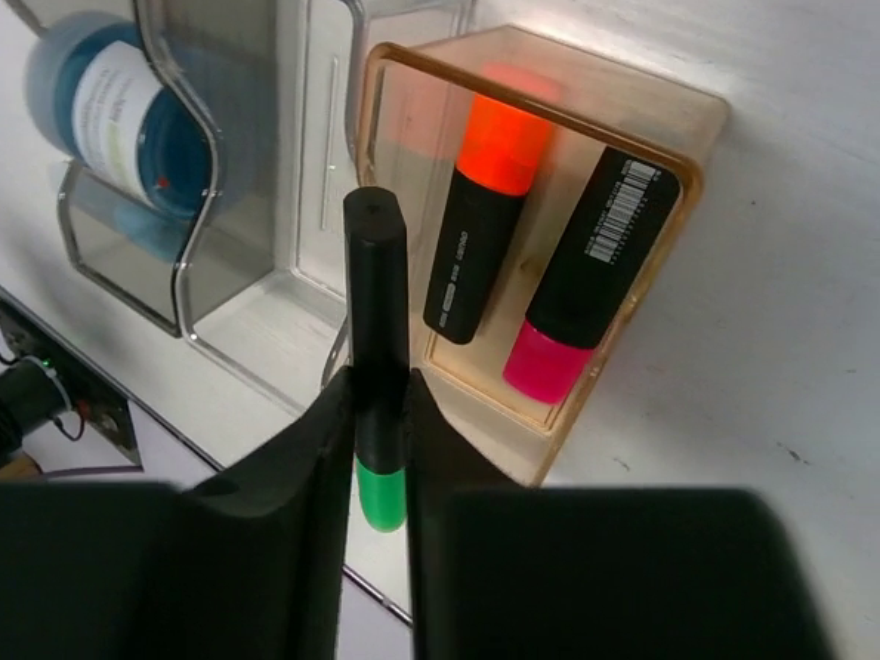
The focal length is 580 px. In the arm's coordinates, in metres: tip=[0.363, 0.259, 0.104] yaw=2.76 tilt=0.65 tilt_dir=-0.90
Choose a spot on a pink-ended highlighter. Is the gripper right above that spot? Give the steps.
Pink-ended highlighter: at (584, 283)
Going straight down, the gripper lands at: (382, 378)
Offset right in the image ≈ 0.028 m
Offset up in the image ≈ 0.003 m
Image right, in the arm's axes = (cos(yaw), sin(yaw)) = (cos(2.76), sin(2.76)) = (-0.928, 0.372)
Image up, in the arm's axes = (-sin(yaw), cos(yaw)) = (-0.372, -0.928)
Move = offset right × image right + offset up × image up = 0.028 × (-0.928, 0.372) + 0.003 × (-0.372, -0.928) = (-0.027, 0.008) m
Goal = tip + move = (0.363, 0.259) + (-0.027, 0.008) = (0.336, 0.267) m
Distance to move = √((-0.027)² + 0.008²) = 0.028 m
Lined up (within 0.02 m)? 0.028 ≥ 0.02, so no
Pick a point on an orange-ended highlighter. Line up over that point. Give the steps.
Orange-ended highlighter: at (484, 216)
Going straight down, the gripper lands at: (382, 378)
Offset right in the image ≈ -0.008 m (measured parallel to the ground, though from here the point appears right of the landing spot)
Offset up in the image ≈ 0.017 m
Image right, in the arm's axes = (cos(yaw), sin(yaw)) = (cos(2.76), sin(2.76)) = (-0.928, 0.372)
Image up, in the arm's axes = (-sin(yaw), cos(yaw)) = (-0.372, -0.928)
Move = offset right × image right + offset up × image up = -0.008 × (-0.928, 0.372) + 0.017 × (-0.372, -0.928) = (0.001, -0.019) m
Goal = tip + move = (0.363, 0.259) + (0.001, -0.019) = (0.364, 0.240) m
Distance to move = √(0.001² + (-0.019)²) = 0.019 m
Already lined up (within 0.02 m)? 0.019 < 0.02, so yes
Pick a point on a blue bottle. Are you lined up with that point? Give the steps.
Blue bottle: at (111, 105)
Going straight down, the gripper lands at: (382, 378)
Offset right in the image ≈ -0.133 m
Offset up in the image ≈ 0.046 m
Image right, in the arm's axes = (cos(yaw), sin(yaw)) = (cos(2.76), sin(2.76)) = (-0.928, 0.372)
Image up, in the arm's axes = (-sin(yaw), cos(yaw)) = (-0.372, -0.928)
Move = offset right × image right + offset up × image up = -0.133 × (-0.928, 0.372) + 0.046 × (-0.372, -0.928) = (0.106, -0.092) m
Goal = tip + move = (0.363, 0.259) + (0.106, -0.092) = (0.469, 0.167) m
Distance to move = √(0.106² + (-0.092)²) = 0.140 m
Lined up (within 0.02 m)? 0.140 ≥ 0.02, so no
